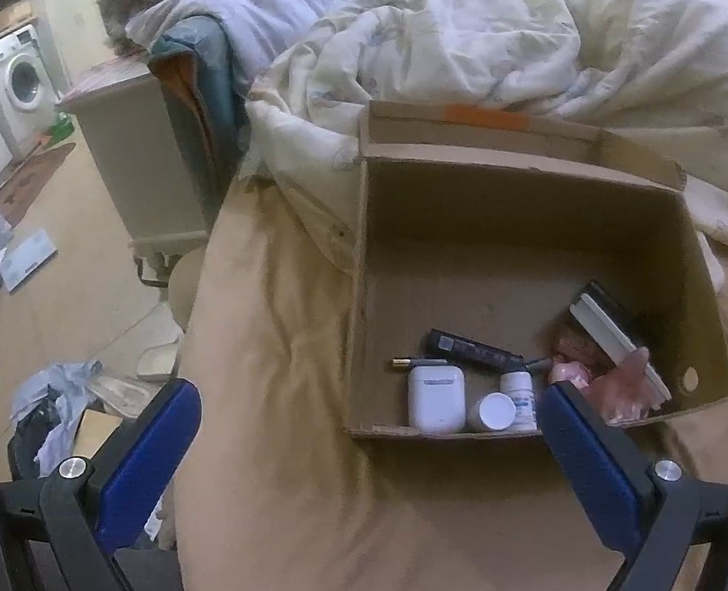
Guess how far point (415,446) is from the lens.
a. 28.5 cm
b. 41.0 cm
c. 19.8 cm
a
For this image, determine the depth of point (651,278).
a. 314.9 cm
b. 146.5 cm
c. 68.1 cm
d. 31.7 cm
d
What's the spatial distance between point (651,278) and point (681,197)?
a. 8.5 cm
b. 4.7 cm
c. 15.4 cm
a
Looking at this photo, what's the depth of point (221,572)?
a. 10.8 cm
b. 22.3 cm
b
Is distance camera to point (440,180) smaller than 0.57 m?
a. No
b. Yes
b
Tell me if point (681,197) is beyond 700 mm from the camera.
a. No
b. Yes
a
